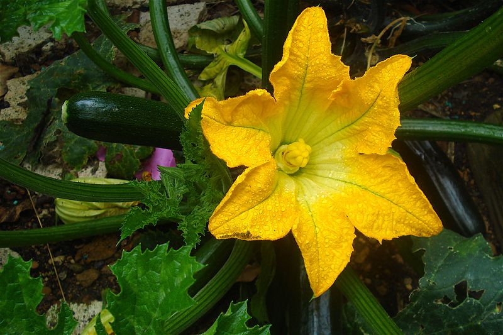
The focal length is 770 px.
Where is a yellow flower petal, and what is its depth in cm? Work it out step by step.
Pixel: (379, 196)
Edge pixels: (310, 168), (441, 229)
Size in the image = √((441 - 310)² + (229 - 168)²) = 145 px
Physical size ≈ 9.8 cm
Depth = focal length · physical size / size in the image = 770 · 9.8 / 145 = 52.0 cm
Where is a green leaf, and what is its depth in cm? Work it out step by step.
Pixel: (182, 189)
Edge pixels: (123, 238), (201, 104)
Size in the image = √((201 - 123)² + (238 - 104)²) = 155 px
Physical size ≈ 10.8 cm
Depth = focal length · physical size / size in the image = 770 · 10.8 / 155 = 53.7 cm
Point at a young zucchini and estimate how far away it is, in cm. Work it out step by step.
Pixel: (122, 119)
Edge pixels: (63, 109), (181, 129)
Size in the image = √((181 - 63)² + (129 - 109)²) = 120 px
Physical size ≈ 9.9 cm
Depth = focal length · physical size / size in the image = 770 · 9.9 / 120 = 63.5 cm
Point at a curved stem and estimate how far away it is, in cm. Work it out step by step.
Pixel: (213, 288)
Edge pixels: (171, 333), (254, 243)
Size in the image = √((254 - 171)² + (333 - 243)²) = 122 px
Physical size ≈ 9.5 cm
Depth = focal length · physical size / size in the image = 770 · 9.5 / 122 = 60.0 cm
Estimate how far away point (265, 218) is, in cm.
51.1
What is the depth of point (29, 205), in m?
0.759
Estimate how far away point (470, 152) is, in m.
0.782
